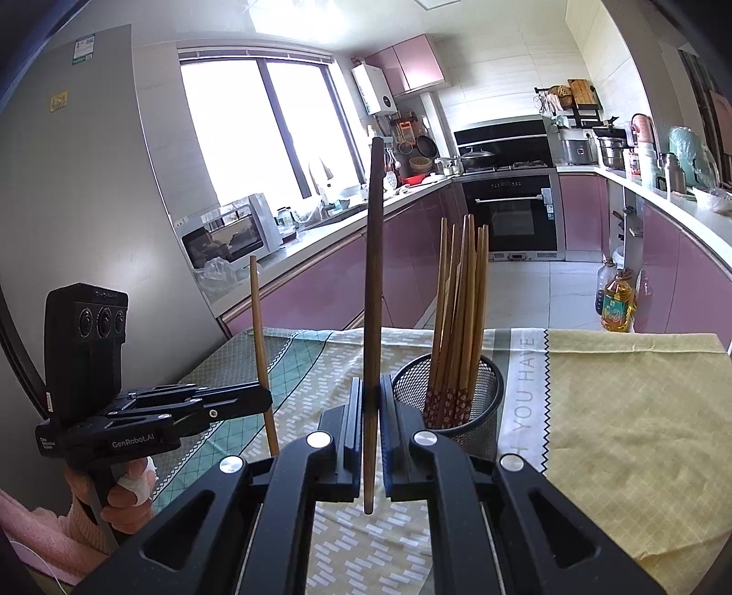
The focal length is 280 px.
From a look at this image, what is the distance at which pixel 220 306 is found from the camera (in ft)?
2.332

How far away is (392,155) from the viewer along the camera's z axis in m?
2.268

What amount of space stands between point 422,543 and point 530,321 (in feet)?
5.293

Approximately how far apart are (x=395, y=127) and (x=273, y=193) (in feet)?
5.167

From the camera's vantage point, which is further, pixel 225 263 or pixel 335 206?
pixel 335 206

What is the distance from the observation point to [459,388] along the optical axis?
21.2cm

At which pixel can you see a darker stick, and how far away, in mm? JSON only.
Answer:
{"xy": [373, 284], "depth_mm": 102}

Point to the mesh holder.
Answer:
(489, 404)

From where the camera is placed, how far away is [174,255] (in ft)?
1.707

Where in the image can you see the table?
(641, 412)

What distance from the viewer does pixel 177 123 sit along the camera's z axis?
35.41 inches

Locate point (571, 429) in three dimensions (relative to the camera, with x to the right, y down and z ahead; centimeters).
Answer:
(20.0, 11.0, 20.7)

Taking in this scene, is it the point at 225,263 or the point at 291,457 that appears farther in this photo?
the point at 225,263

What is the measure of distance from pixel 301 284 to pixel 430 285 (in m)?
1.093

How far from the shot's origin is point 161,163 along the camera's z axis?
89.1cm

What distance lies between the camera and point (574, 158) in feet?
4.955

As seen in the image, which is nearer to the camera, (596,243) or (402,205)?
(402,205)

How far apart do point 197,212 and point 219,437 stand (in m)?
1.182

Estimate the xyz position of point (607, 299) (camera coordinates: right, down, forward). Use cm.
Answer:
(129.1, -9.7, 110.0)

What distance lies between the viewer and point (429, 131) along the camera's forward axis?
2374 mm
